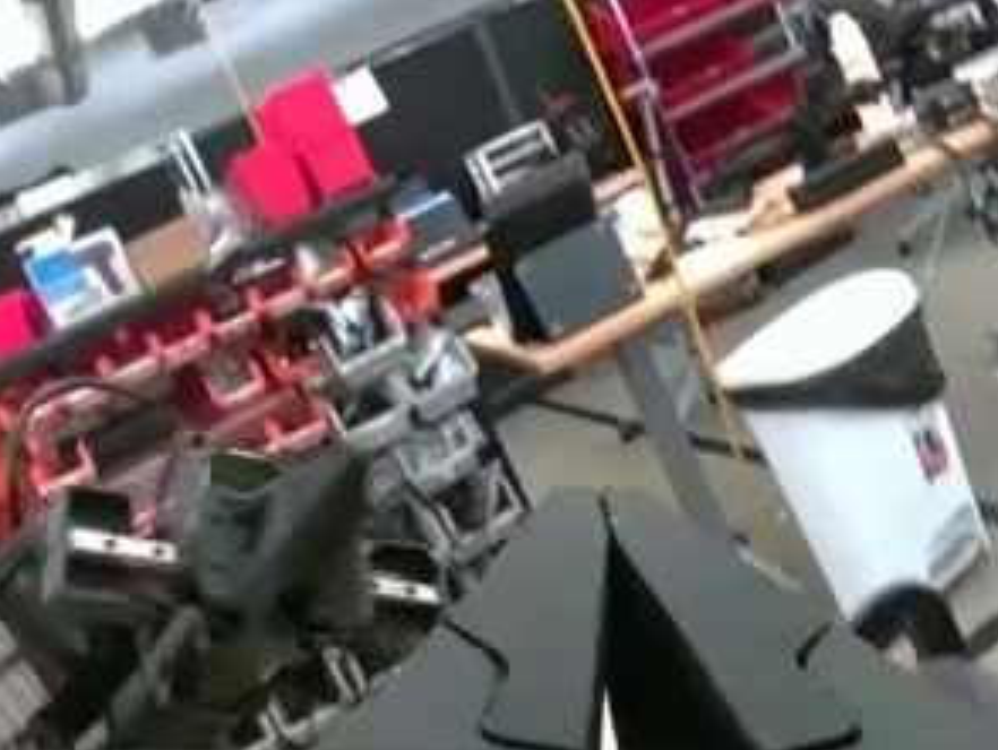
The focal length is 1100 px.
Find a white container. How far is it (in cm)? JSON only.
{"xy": [833, 381], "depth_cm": 204.0}
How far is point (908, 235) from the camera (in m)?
4.49
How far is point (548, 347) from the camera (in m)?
2.30
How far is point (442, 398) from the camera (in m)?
2.21
